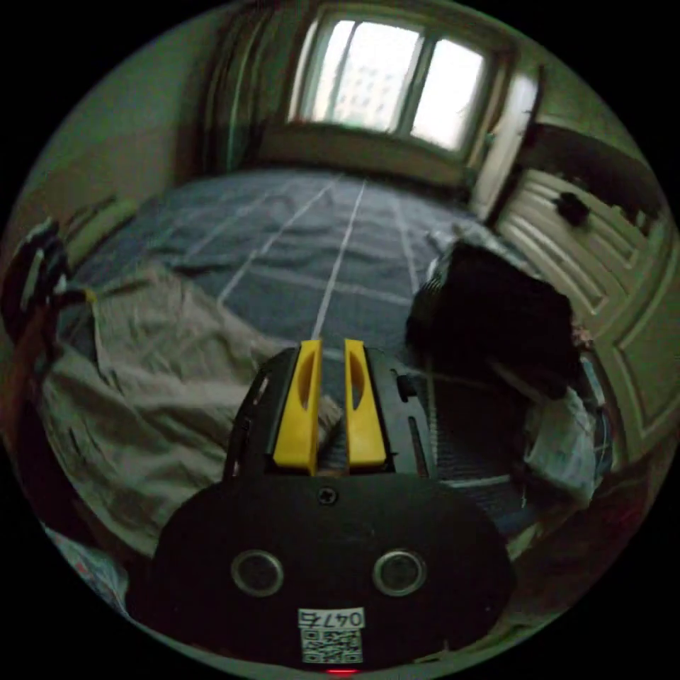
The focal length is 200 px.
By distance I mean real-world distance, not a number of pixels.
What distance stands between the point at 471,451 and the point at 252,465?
0.970ft

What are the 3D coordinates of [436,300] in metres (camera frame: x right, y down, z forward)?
(0.141, -0.063, 0.272)

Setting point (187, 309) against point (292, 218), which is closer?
point (187, 309)

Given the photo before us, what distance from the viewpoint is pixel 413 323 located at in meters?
0.32

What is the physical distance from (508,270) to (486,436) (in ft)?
1.07

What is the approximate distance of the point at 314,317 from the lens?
0.33 meters

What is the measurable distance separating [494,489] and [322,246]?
0.59 m

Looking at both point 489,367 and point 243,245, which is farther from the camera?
point 243,245

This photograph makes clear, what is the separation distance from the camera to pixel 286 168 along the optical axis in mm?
1155

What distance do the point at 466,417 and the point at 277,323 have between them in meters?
0.33

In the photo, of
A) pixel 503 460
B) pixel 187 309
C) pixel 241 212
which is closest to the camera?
pixel 503 460

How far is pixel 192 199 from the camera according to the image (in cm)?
63.5

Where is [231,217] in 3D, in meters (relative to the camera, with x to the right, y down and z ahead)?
(-0.352, -0.403, 0.509)

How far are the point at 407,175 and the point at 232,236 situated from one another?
1613 mm

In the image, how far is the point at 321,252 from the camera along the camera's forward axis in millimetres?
449

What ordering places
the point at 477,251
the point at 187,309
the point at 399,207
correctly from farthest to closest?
1. the point at 399,207
2. the point at 477,251
3. the point at 187,309

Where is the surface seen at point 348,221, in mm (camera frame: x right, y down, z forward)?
(22, -407, 594)

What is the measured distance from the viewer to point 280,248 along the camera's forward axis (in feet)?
1.43

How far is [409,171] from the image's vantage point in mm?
1224

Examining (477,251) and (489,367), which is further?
(477,251)

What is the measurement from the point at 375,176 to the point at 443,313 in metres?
1.66

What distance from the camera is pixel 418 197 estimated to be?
107.9 centimetres

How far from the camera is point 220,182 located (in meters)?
0.84
